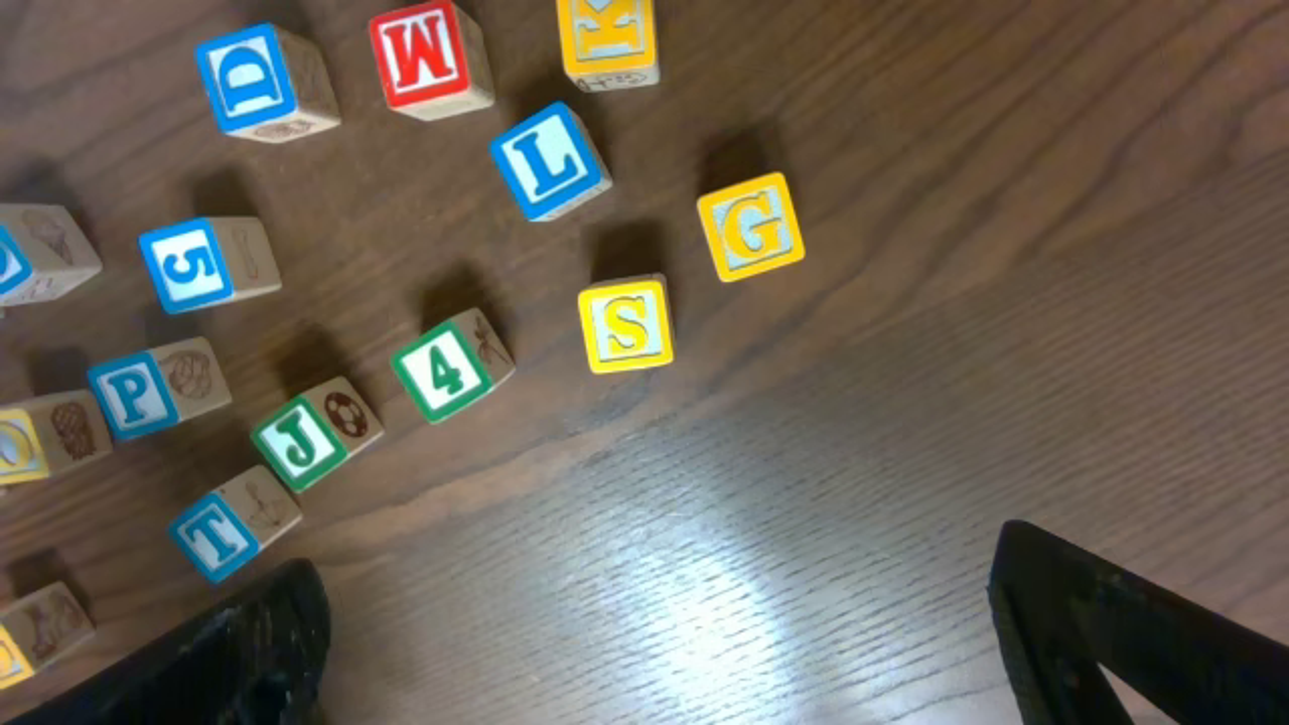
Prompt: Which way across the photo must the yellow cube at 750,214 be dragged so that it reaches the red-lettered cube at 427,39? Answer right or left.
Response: left

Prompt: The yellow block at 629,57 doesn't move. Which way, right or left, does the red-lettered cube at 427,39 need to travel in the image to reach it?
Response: right

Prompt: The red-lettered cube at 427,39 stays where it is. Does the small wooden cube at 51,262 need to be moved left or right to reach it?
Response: right

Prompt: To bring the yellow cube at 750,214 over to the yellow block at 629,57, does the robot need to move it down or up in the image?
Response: up

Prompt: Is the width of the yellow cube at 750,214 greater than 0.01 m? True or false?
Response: true

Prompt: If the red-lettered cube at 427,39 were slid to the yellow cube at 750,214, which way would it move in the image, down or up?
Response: down

